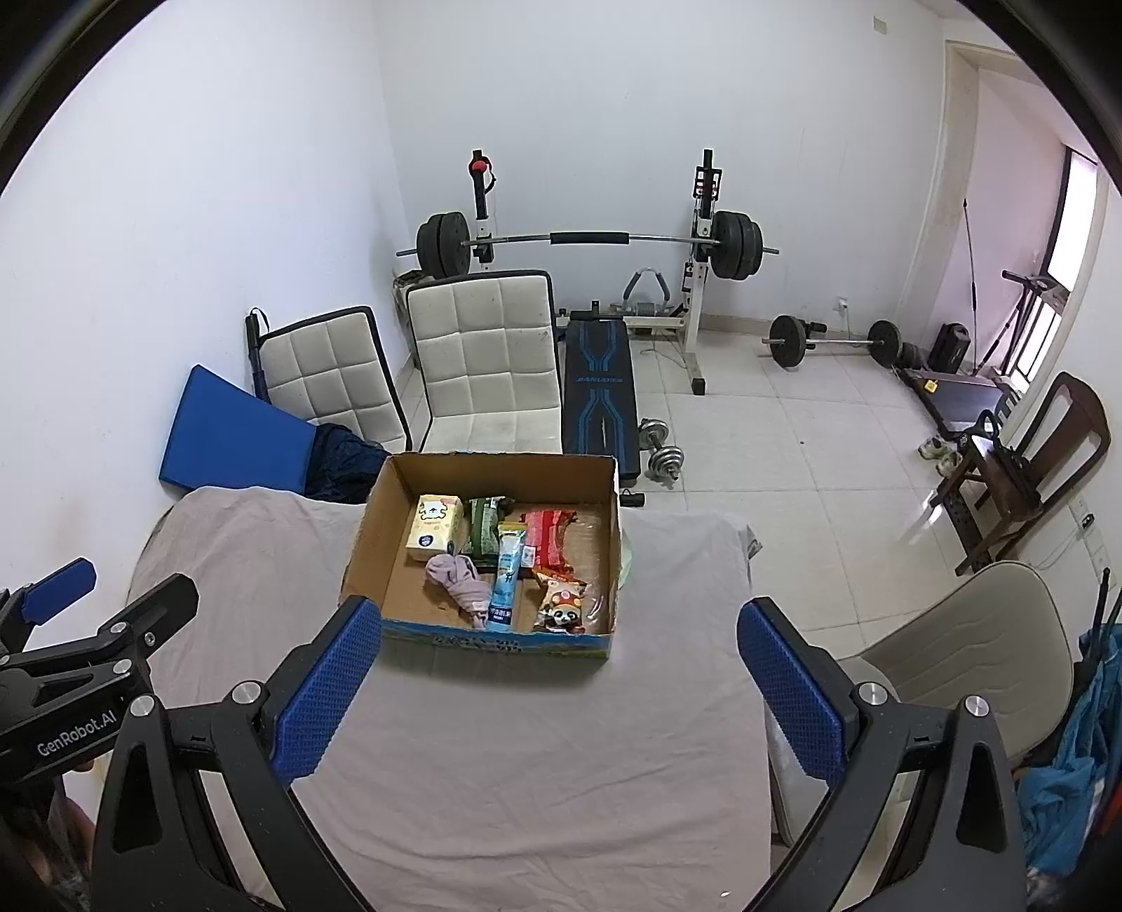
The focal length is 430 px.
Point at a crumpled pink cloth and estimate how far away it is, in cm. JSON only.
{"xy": [460, 579], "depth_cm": 52.4}
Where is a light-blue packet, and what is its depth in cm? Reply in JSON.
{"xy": [507, 579], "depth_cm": 53.2}
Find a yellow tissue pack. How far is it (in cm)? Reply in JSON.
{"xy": [435, 537], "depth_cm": 56.1}
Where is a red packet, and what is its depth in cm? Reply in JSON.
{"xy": [551, 537], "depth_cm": 56.5}
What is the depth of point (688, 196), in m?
1.632
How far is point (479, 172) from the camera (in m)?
1.398
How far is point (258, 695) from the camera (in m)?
0.062
